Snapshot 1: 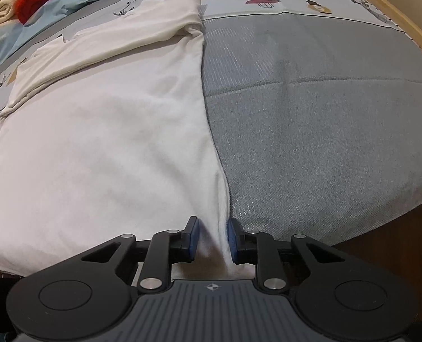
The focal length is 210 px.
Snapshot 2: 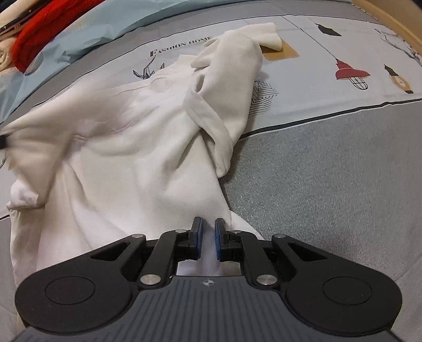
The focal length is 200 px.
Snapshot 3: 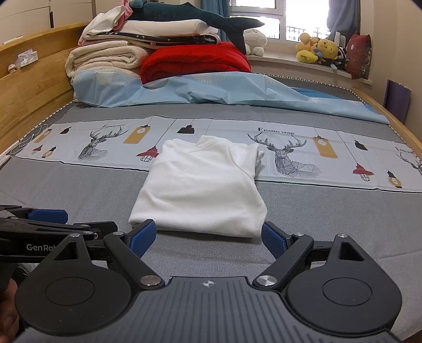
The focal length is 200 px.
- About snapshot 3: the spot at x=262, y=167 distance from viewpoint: 478 mm
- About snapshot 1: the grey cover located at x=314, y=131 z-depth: 195 mm
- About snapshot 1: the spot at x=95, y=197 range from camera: 189 mm
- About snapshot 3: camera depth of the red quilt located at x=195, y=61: 818 mm
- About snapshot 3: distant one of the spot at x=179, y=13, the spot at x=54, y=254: the spot at x=179, y=13
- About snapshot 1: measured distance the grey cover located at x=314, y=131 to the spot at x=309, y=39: 196 mm
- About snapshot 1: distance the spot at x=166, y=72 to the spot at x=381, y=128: 281 mm
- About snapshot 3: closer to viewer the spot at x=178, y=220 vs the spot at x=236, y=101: the spot at x=178, y=220
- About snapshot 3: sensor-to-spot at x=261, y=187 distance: 423 mm
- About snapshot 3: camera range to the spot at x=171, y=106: 844 mm
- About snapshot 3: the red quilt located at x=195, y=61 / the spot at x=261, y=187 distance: 715 mm
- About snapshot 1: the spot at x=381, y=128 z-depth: 189 mm
